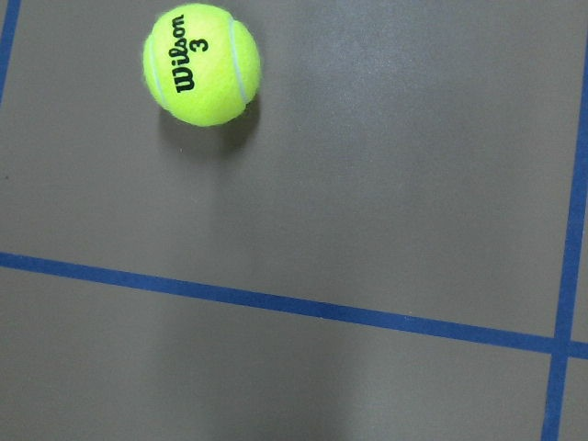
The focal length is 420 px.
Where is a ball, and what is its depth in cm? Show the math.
Location: (200, 55)
Edges: (153, 29), (251, 100)
Size in pixels = √((251 − 153)² + (100 − 29)²) = 121 px
Physical size ≈ 6.6 cm
Distance from the camera = focal length × physical size / size in pixels = 420 × 6.6 / 121 = 22.9 cm
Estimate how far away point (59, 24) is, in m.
0.304
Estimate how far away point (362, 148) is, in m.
0.280
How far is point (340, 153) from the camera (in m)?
0.281
